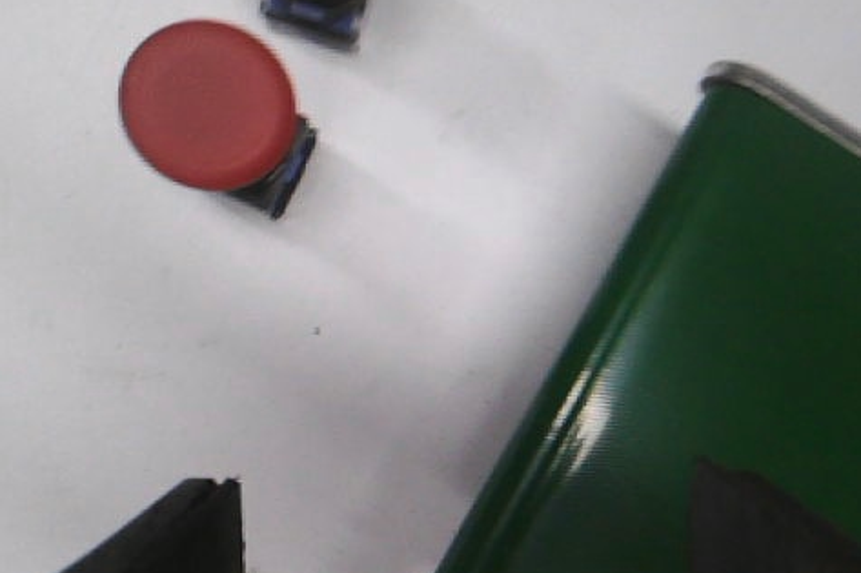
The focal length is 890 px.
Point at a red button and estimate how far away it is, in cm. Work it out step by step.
Position in the image: (206, 95)
Edge pixels: (121, 105), (295, 105)
Apparent size = 295 - 121 = 174 px
True size ≈ 3.8 cm
Distance = focal length * true size / apparent size = 890 * 3.8 / 174 = 19.4 cm
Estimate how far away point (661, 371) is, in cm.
21.8
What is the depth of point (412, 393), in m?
0.281
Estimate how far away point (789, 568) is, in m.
0.095
